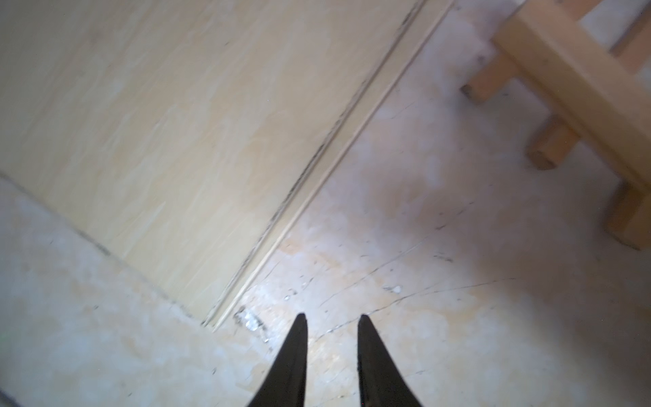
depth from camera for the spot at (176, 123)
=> ~17.2 centimetres
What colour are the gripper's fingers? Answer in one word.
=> Black
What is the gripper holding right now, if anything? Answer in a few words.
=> Nothing, it's empty.
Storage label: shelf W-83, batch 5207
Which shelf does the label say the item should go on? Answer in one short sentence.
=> It should go on shelf W-83.
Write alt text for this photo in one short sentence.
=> A dark two-fingered gripper above a scuffed, mottled floor, with a pale flat panel and a wooden object nearby.
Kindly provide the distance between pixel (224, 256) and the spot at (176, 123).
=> ~10.1 centimetres
